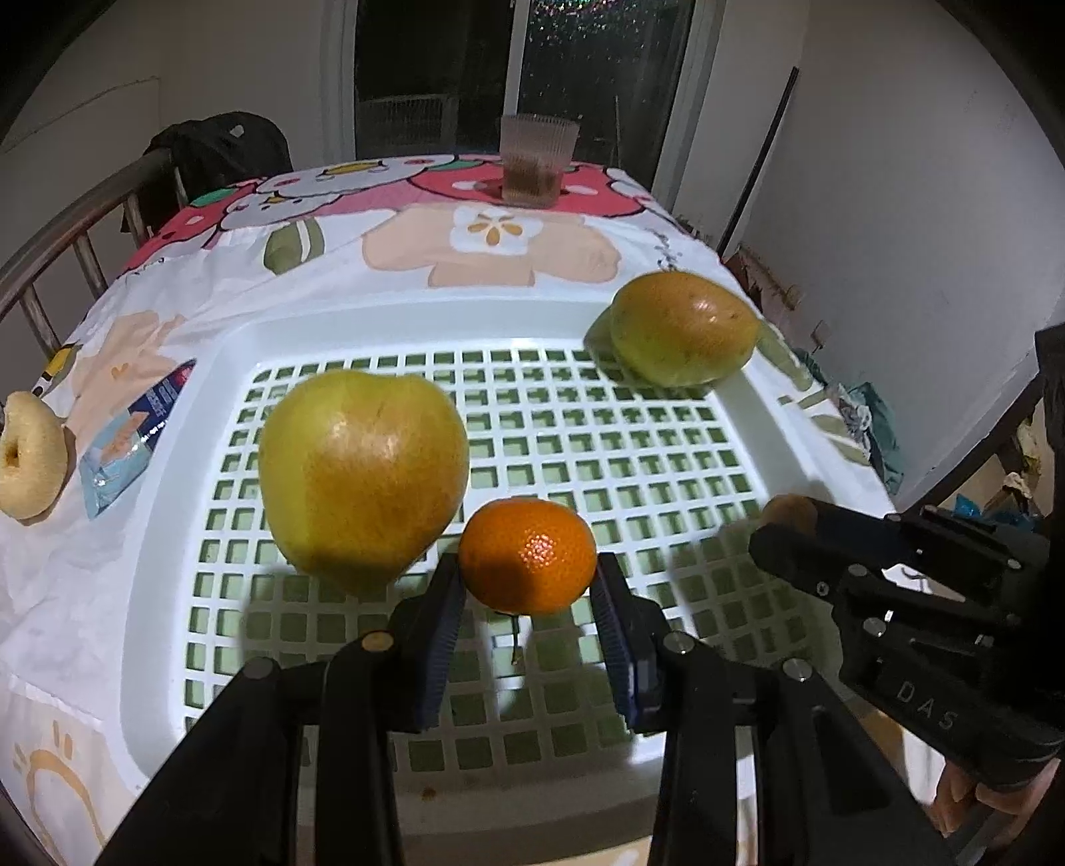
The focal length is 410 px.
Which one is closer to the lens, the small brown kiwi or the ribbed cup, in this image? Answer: The nearer one is the small brown kiwi.
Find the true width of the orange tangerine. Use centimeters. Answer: About 3.7 centimeters across.
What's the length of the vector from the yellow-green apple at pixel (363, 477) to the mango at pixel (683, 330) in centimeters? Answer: Straight line: 15.2 centimeters.
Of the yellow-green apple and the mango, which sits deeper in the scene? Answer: The mango lies farther out.
